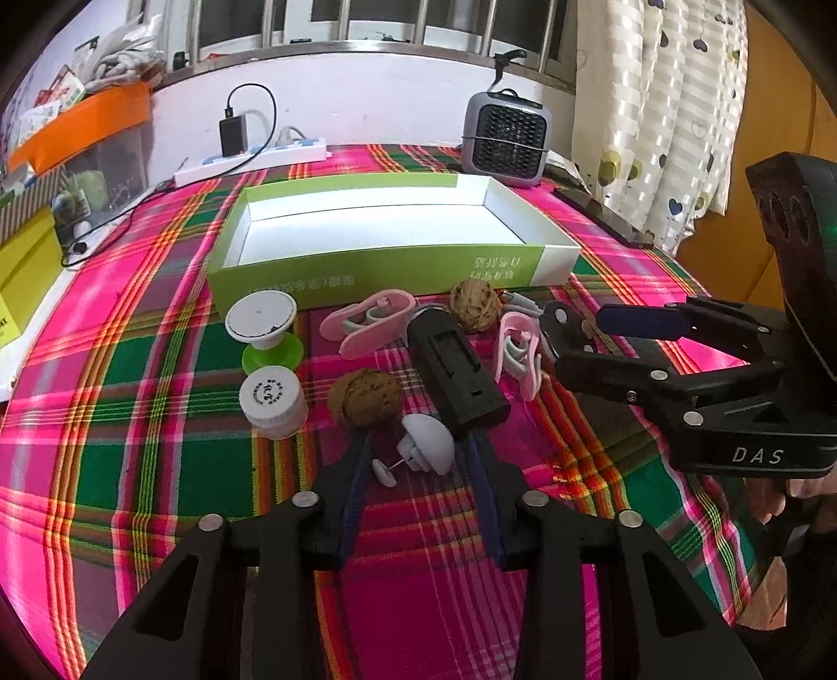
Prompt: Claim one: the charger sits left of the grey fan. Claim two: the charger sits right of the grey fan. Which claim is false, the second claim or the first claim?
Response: The second claim

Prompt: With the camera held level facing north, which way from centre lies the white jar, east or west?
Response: West

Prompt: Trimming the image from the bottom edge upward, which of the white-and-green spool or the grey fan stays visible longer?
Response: The grey fan

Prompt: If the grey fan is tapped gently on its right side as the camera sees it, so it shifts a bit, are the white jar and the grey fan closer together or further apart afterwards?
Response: Closer together

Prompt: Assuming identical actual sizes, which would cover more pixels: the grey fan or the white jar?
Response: The white jar

